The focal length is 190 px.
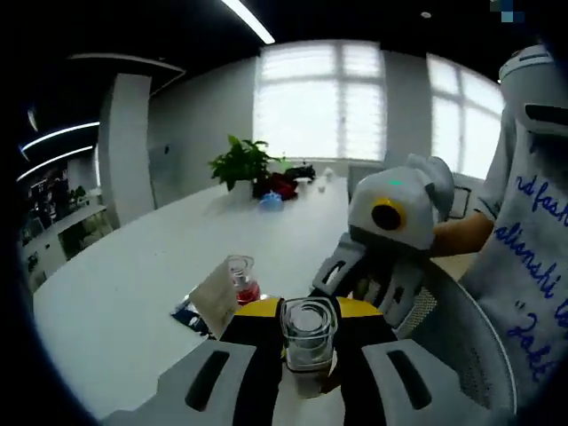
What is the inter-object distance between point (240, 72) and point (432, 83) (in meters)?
2.65

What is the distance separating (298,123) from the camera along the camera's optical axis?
7.087 feet

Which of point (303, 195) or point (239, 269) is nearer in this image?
point (239, 269)

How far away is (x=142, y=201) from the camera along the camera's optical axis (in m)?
2.01

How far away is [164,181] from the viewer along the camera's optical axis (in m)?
2.57

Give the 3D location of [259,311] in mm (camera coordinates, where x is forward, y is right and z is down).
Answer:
(93, -24, 51)

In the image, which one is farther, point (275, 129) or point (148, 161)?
point (148, 161)

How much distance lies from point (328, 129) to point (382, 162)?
0.79m

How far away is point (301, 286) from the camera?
0.40m

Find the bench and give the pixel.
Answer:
(133,293)

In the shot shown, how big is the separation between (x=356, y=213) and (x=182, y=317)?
36.7 centimetres

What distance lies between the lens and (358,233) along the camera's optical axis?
159mm

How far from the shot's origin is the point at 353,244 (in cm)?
17.0

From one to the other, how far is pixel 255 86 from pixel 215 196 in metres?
1.78

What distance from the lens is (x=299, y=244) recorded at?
57.7cm

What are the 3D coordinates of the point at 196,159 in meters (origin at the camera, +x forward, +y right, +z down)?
(2.409, -1.602, -0.896)

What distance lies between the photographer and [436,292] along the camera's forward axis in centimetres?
18.0

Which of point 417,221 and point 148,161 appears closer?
point 417,221
